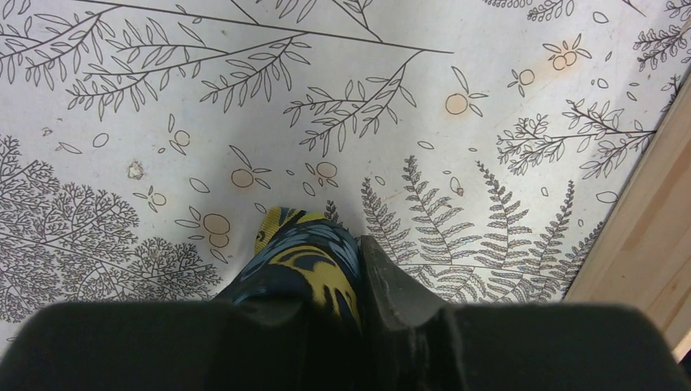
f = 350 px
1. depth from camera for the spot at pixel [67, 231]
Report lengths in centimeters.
14.5
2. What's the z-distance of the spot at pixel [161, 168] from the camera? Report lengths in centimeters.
13.7
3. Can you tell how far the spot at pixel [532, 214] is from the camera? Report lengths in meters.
0.155
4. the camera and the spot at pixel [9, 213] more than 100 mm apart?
Yep
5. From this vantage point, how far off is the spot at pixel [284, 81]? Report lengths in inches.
5.0
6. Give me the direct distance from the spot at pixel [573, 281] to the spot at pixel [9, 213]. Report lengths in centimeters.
25.1
